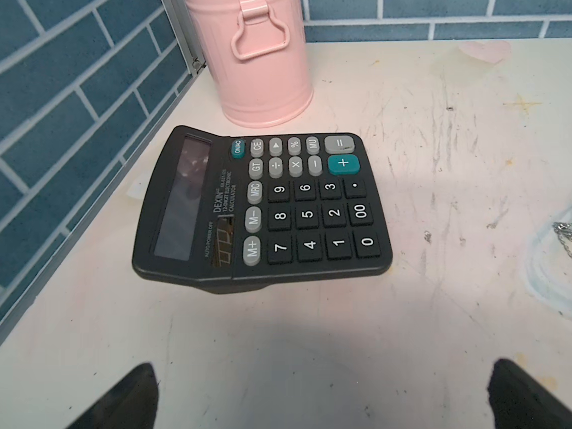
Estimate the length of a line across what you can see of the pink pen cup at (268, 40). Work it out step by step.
Actual size ~ 8.2 cm
Edges: (203, 49), (304, 36)
Size in pixels = sqrt((304 - 203)**2 + (49 - 36)**2) = 102 px
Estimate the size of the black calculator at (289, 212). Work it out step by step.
Actual size ~ 14.9 cm
Edges: (142, 206), (384, 217)
Size in pixels = sqrt((384 - 142)**2 + (217 - 206)**2) = 242 px
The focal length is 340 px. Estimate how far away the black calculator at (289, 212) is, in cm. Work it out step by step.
Distance = focal length * actual size / size in pixels = 340 * 14.9 / 242 = 20.9 cm
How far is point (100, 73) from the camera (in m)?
0.340
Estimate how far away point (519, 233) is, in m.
0.210
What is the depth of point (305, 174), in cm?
24.0
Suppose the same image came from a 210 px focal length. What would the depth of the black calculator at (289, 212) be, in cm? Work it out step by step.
Distance = focal length * actual size / size in pixels = 210 * 14.9 / 242 = 12.9 cm
